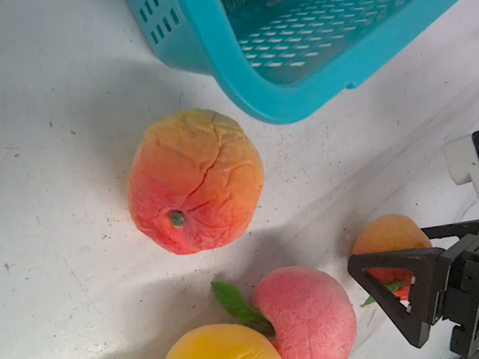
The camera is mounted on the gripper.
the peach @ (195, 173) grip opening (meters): 0.061
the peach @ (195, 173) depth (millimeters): 161
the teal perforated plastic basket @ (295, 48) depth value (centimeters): 17.6
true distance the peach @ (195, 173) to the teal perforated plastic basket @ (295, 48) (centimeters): 7.6
